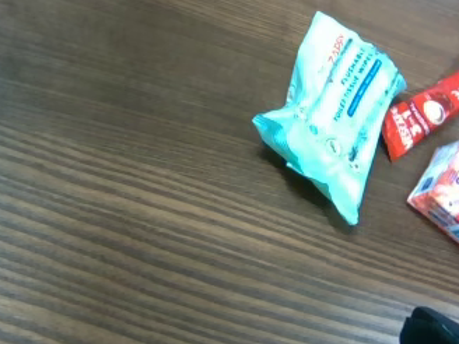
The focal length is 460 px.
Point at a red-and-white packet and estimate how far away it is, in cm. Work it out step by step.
Position in the image: (444, 101)
Edge pixels: (432, 86), (452, 116)
Size in the image = √((452 − 432)² + (116 − 86)²) = 36 px
Actual size ≈ 2.6 cm
Depth = focal length × actual size / size in the image = 460 × 2.6 / 36 = 33.2 cm
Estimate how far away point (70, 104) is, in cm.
26.0
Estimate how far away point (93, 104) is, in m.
0.264
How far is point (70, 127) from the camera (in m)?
0.254
